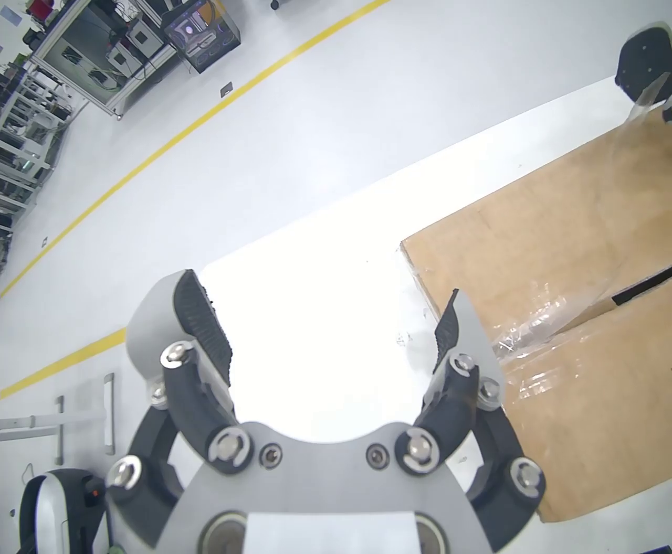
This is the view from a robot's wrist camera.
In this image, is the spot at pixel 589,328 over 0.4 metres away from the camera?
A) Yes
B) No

B

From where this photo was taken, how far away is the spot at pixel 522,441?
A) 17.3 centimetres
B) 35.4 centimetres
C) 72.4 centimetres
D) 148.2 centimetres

A

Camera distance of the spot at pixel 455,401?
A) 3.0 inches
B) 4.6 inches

A

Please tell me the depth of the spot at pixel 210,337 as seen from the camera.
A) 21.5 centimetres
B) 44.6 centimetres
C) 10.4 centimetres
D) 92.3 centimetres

C

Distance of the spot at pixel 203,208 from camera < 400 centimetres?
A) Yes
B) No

A

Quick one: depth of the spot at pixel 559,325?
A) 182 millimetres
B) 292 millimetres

A

